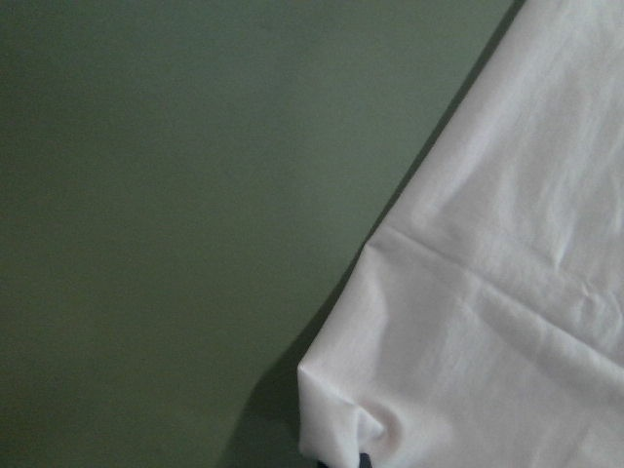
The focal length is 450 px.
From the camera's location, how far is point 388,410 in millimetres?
173

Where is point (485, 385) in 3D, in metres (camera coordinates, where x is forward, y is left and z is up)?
(0.178, -0.068, -0.058)

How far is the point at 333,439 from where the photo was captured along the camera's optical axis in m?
0.149

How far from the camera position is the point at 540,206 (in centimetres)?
18.6

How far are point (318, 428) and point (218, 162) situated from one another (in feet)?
0.359

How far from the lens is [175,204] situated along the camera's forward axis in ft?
0.609

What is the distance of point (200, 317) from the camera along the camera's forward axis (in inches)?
7.11

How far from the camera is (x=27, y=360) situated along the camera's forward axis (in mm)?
178

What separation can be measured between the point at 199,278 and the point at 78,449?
80mm

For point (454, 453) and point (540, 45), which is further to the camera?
point (540, 45)

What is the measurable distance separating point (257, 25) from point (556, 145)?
136mm

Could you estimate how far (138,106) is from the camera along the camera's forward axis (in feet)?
0.625

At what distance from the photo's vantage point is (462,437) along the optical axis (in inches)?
6.89

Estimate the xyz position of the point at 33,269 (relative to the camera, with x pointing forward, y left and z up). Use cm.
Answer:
(18.2, 11.2, -1.3)

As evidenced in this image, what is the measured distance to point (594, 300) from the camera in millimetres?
180

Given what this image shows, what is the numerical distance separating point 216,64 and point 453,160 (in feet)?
0.353

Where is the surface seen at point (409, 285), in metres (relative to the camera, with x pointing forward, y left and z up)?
(0.182, -0.039, -0.019)

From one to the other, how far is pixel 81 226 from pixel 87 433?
0.266 ft

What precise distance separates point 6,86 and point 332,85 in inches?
5.45
